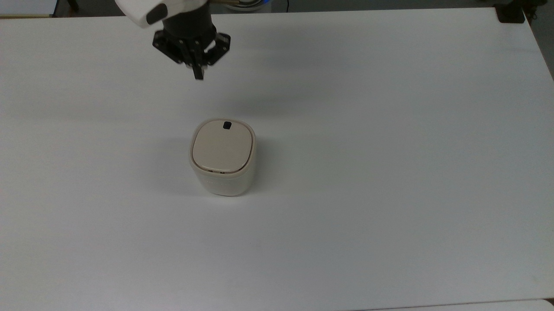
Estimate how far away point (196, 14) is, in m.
0.55
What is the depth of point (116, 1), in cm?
50.9
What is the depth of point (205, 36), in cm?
61.0
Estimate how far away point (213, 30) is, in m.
0.61
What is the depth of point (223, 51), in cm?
63.5
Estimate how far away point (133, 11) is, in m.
0.49
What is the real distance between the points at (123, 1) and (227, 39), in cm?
17.7
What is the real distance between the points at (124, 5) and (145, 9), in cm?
3.2
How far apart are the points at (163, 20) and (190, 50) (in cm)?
7.9
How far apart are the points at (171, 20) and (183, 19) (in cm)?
1.9
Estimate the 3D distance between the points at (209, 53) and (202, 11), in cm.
11.5
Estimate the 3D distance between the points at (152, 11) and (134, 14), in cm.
2.2
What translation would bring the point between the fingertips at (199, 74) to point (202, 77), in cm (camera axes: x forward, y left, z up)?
-0.8, -0.6, -0.6
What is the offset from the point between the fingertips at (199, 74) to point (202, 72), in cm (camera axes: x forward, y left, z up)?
-1.7, -0.9, 0.1
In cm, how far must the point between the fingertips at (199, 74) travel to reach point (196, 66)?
3.0
